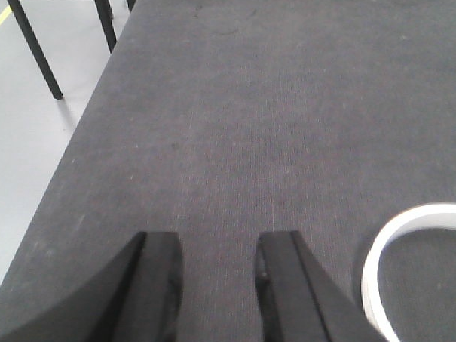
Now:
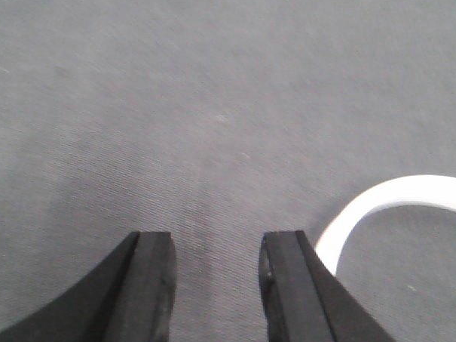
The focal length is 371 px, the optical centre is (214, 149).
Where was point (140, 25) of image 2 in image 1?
[223, 111]
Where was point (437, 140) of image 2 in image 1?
[449, 179]
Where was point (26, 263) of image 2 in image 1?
hidden
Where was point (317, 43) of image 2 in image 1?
[351, 115]
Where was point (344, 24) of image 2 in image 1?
[371, 100]
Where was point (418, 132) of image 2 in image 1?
[434, 175]
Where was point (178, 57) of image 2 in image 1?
[251, 130]
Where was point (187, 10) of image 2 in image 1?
[254, 98]
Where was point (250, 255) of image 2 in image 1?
hidden
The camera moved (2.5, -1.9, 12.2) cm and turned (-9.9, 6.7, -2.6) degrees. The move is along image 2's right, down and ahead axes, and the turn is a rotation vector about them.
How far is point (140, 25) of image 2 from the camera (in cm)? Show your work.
Match in image 1: (223, 111)
Lens distortion: small
With the camera's turn undone = (223, 111) rotated by (9.9, -6.7, 2.6) degrees = (182, 44)
Disparity in x = 182 − 140 = 42 px
Pixels from centre = 182 − 214 = -32 px
Depth = (focal length × move right − pixels from centre × move ahead) ÷ disparity = (371 × 2.5 − (-32) × 12.2) ÷ 42 = (927.5 − (-390.4)) ÷ 42 = 1317.9 ÷ 42 = 31.4 cm
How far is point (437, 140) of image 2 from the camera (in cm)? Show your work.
Match in image 1: (449, 179)
Lens distortion: small
With the camera's turn undone = (449, 179) rotated by (9.9, -6.7, 2.6) degrees = (392, 124)
Disparity in x = 392 − 437 = -45 px
Pixels from centre = 392 − 214 = 178 px
Depth = (focal length × move right − pixels from centre × move ahead) ÷ disparity = (371 × 2.5 − 178 × 12.2) ÷ (-45) = (927.5 − 2171.6) ÷ (-45) = -1244.1 ÷ (-45) = 27.6 cm
